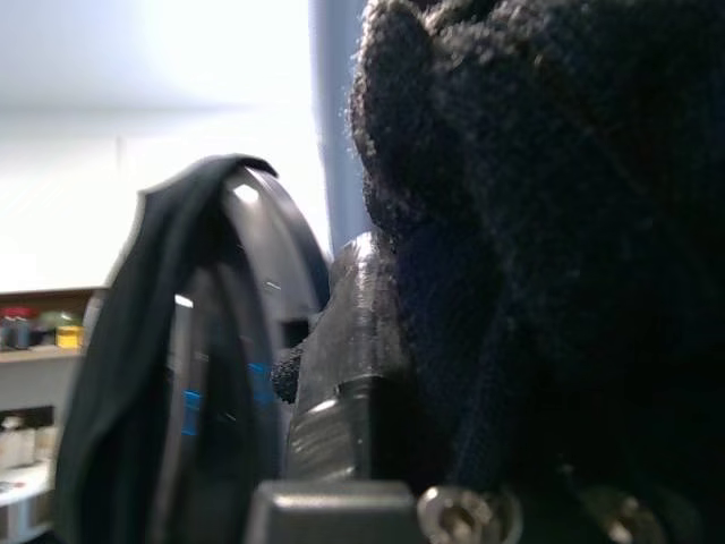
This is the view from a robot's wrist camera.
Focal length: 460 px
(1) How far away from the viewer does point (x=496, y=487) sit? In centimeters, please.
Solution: 6.8 cm
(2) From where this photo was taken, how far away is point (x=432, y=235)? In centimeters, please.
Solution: 5.8 cm
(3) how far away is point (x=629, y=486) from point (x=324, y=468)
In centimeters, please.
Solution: 4.5 cm
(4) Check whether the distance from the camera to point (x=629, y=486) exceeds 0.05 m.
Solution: yes
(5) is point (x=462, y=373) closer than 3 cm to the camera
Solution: no
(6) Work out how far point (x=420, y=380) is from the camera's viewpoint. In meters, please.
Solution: 0.059 m
